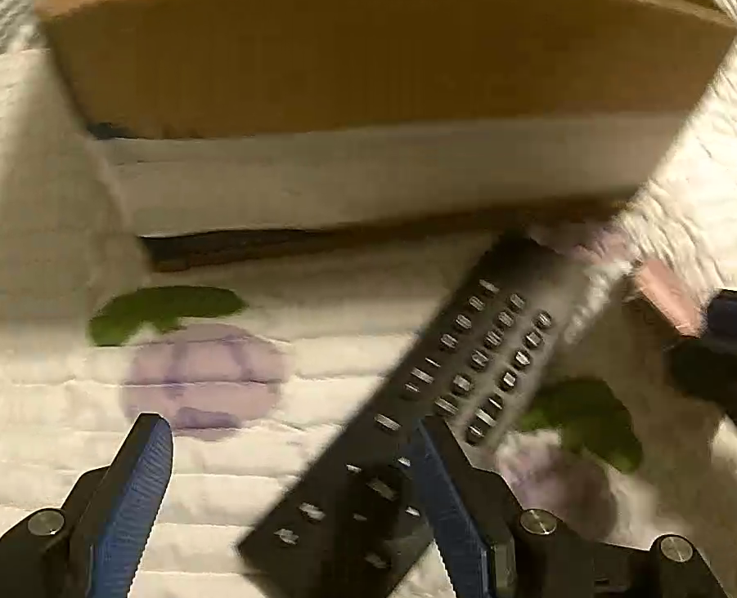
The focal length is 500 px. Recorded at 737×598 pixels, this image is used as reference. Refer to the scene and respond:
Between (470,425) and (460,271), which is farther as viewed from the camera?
(460,271)

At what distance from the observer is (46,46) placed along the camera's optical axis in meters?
0.085

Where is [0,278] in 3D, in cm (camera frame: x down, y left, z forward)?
(-0.8, 13.6, 15.1)

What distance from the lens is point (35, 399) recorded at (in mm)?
130

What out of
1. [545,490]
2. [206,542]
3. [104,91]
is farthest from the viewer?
[545,490]

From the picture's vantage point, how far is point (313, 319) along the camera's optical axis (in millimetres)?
168

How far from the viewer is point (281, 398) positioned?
0.152 metres

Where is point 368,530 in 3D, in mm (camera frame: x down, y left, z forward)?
(64, -2, 129)

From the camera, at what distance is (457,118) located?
0.132 metres

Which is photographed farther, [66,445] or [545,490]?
[545,490]

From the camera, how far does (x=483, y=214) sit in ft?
0.594

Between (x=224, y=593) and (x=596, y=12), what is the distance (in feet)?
0.599

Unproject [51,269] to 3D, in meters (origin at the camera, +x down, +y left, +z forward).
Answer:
(-0.011, 0.116, 0.160)

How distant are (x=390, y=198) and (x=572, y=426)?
96 millimetres

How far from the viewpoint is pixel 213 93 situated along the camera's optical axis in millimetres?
106

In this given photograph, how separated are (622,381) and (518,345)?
0.141 feet

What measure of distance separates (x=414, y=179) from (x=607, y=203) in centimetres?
10.2

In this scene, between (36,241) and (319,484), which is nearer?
(319,484)

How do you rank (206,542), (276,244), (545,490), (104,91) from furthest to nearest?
1. (276,244)
2. (545,490)
3. (206,542)
4. (104,91)

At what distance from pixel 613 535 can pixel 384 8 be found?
0.161m

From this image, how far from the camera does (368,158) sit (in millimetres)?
138

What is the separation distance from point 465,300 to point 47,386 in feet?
0.469

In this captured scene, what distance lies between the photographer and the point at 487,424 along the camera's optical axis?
0.151 meters
